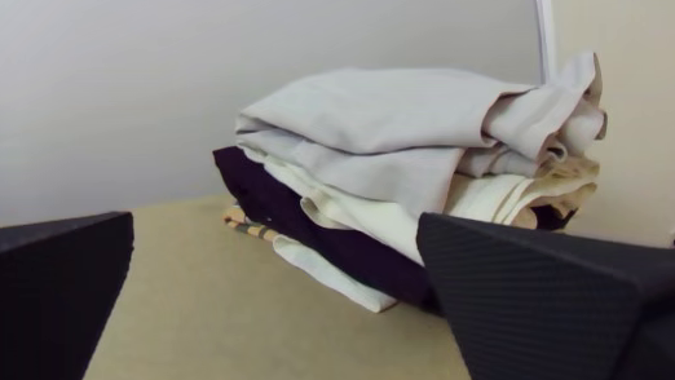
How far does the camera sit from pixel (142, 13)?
0.535 m
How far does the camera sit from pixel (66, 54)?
0.528 m
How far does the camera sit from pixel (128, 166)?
0.605 m
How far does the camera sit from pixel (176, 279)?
0.376 m
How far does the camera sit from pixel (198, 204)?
0.532 m
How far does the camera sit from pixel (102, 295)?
0.084 m
